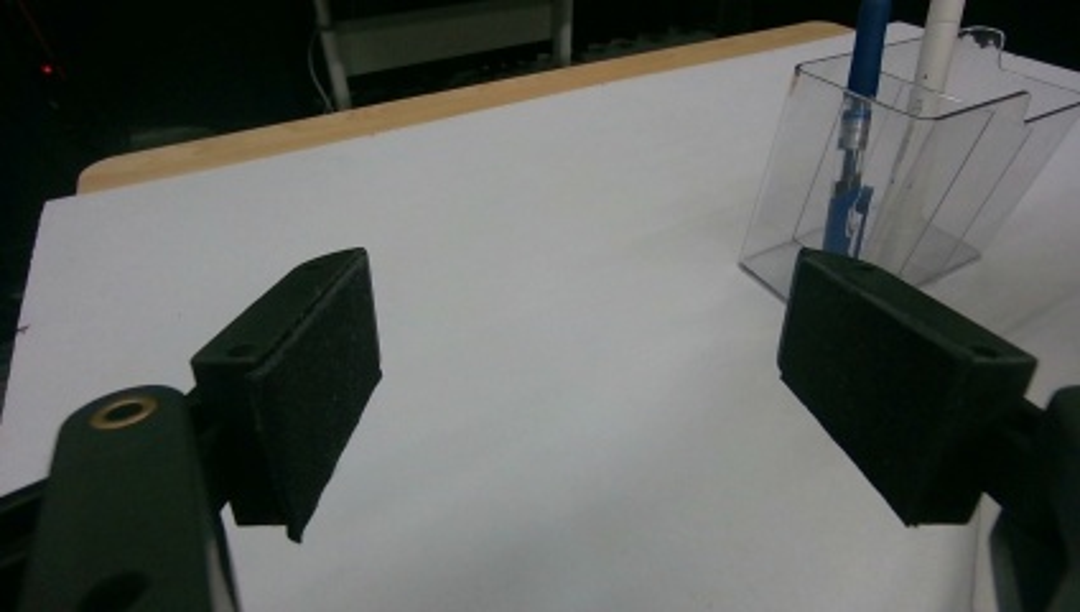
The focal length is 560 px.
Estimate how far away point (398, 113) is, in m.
0.483
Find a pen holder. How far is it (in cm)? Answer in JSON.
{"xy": [959, 146], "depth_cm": 20.8}
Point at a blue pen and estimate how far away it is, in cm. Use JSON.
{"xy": [849, 205], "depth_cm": 22.4}
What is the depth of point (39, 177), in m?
1.173
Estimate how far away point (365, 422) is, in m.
0.222
